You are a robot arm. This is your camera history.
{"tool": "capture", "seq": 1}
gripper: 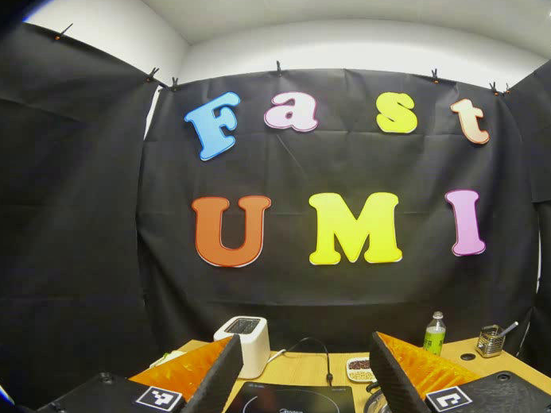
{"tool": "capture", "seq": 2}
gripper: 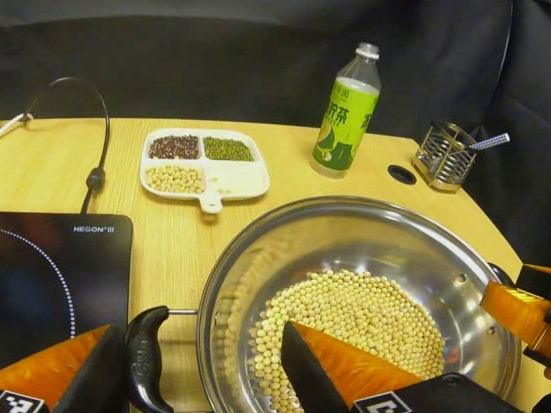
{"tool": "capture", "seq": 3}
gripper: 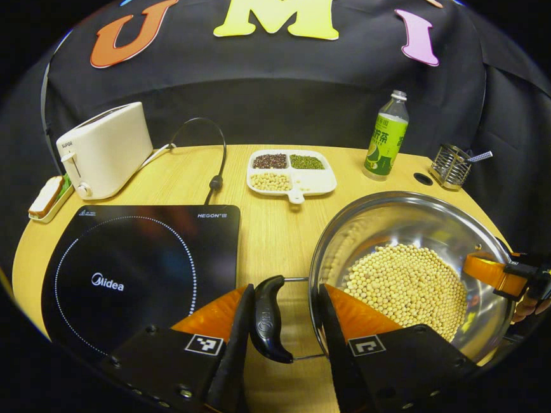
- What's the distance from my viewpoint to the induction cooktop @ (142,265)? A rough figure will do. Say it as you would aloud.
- Sixteen centimetres
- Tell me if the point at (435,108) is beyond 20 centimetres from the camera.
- Yes
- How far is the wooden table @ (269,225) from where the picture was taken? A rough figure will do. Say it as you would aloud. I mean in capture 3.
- Twenty-seven centimetres
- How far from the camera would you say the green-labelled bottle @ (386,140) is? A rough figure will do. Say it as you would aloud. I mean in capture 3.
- Thirty centimetres
